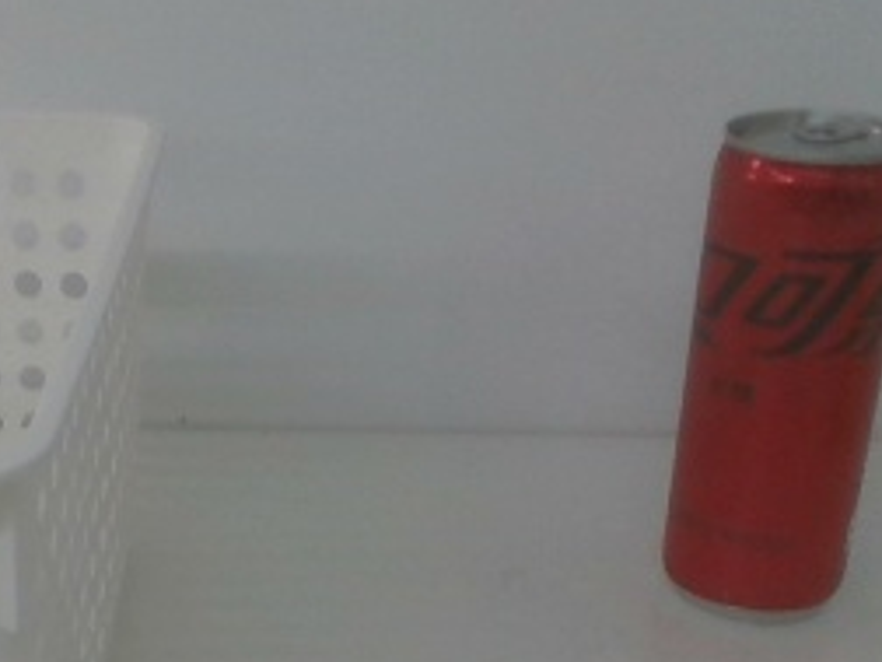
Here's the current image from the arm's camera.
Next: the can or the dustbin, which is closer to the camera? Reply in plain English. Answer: Of the can and the dustbin, the one in front from the camera's view is the dustbin.
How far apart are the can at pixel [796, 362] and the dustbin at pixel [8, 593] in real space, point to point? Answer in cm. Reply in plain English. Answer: The 3D distance between the can and the dustbin comes to 26.8 centimetres.
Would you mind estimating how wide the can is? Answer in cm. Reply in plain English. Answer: Measured across, the can comes to 5.3 centimetres.
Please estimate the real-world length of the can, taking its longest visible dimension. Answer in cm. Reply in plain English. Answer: In the real world, the longest dimension of the can is about 15.1 centimetres.
